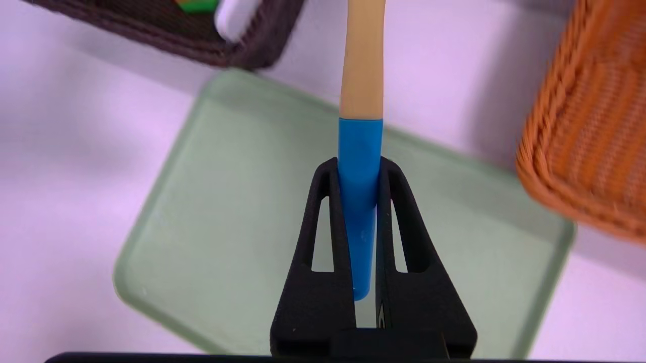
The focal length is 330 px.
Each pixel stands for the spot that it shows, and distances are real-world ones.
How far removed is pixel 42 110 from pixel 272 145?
0.980 feet

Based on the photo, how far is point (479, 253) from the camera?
0.29 m

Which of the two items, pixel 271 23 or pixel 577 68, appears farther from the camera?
pixel 577 68

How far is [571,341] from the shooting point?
0.899 feet

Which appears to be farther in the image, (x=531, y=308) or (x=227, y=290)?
(x=227, y=290)

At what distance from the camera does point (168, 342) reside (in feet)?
1.07

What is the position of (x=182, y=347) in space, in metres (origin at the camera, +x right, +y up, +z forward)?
(-0.143, -0.164, 0.325)

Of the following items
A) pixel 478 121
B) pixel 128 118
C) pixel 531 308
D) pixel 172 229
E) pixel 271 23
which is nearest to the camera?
pixel 271 23

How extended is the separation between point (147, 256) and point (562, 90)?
0.40m

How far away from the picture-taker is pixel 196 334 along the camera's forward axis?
323 mm

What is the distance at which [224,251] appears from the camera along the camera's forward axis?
0.33 m

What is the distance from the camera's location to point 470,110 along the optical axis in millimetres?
318

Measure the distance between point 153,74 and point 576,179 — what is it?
1.455 feet

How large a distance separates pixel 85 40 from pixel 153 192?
0.22 metres

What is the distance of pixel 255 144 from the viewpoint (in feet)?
1.12

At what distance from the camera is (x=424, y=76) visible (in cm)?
33.1

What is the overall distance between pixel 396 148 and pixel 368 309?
154 millimetres

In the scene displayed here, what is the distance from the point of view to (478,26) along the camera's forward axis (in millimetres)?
330

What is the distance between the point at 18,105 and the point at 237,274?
354mm

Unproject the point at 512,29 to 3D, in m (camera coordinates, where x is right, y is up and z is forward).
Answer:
(0.185, 0.153, 0.322)

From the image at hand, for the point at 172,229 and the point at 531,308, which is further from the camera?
the point at 172,229

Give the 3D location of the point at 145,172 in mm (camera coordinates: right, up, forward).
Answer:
(-198, 12, 359)

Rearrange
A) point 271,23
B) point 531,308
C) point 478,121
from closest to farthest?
point 271,23
point 531,308
point 478,121
